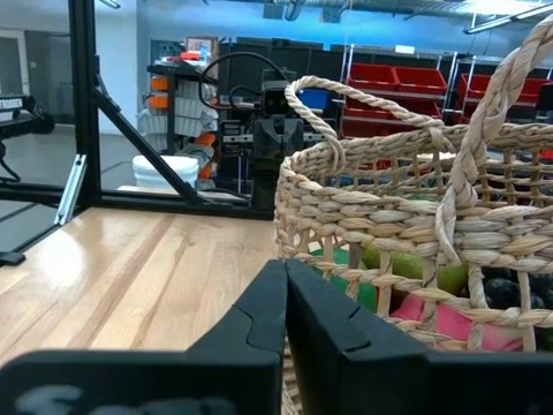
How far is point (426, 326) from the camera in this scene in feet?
0.66

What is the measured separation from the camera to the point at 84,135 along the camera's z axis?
2.244 feet

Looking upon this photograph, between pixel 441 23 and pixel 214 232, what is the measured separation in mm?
5089

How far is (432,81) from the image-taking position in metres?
4.02

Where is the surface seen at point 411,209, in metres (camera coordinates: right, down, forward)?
(0.069, 0.001, 0.199)

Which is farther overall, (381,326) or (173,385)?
(381,326)

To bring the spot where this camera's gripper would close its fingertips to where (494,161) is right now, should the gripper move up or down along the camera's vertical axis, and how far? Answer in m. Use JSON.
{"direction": "up", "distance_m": 0.065}

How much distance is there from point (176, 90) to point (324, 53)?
245.6 cm

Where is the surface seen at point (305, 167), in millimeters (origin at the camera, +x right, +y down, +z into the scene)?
(27, -38, 365)

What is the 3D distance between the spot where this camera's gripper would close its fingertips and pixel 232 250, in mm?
498

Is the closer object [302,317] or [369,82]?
[302,317]

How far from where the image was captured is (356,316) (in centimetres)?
7.0

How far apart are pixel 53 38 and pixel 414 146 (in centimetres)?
536.4

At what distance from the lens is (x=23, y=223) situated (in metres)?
0.62

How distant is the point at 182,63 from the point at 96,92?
1979mm

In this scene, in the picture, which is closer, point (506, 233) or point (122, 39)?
point (506, 233)

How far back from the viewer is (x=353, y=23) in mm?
4645

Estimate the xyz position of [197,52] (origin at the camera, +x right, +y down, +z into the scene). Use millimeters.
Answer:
(-656, -1277, 3031)

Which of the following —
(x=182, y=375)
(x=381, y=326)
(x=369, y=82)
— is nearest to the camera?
(x=182, y=375)

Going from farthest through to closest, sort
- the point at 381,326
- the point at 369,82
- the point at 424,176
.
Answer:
the point at 369,82 → the point at 424,176 → the point at 381,326

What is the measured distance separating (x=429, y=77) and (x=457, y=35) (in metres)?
1.20

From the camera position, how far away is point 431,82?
4.02 metres

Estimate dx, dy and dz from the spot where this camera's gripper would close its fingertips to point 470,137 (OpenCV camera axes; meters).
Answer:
(0.081, -0.049, 0.056)

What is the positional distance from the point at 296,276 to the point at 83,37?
2.360 ft

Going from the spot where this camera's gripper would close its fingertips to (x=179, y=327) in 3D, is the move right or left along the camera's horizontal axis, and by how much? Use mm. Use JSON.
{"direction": "left", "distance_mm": 106}

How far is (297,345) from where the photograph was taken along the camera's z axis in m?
0.09

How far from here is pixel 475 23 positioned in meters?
4.74
